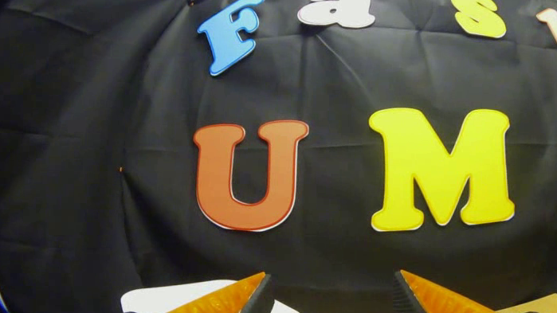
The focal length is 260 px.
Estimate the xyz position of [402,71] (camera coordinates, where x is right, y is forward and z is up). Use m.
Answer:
(0.284, 0.532, 0.242)

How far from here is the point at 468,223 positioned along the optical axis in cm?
41.8

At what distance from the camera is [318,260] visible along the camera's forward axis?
0.529m

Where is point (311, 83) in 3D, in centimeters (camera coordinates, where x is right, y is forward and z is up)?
(7.4, 60.9, 20.8)

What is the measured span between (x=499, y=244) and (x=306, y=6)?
35.88 inches

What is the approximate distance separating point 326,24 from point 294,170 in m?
0.471

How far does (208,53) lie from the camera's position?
74.8 cm

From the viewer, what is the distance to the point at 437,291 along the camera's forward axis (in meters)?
0.091

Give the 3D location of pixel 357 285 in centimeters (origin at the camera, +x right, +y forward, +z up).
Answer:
(16.3, 48.8, -33.3)

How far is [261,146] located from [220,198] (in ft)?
0.594

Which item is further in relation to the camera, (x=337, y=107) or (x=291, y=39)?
(x=291, y=39)

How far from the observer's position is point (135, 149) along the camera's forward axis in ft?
2.351

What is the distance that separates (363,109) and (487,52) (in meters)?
0.408

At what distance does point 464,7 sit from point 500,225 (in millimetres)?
728

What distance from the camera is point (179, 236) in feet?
2.143

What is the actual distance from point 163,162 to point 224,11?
1.971 ft

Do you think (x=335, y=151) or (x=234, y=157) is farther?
(x=234, y=157)

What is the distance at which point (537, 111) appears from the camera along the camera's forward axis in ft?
1.245

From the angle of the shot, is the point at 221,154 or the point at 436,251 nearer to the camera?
the point at 436,251

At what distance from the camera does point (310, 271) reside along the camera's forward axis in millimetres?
531

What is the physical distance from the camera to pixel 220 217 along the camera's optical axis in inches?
24.50
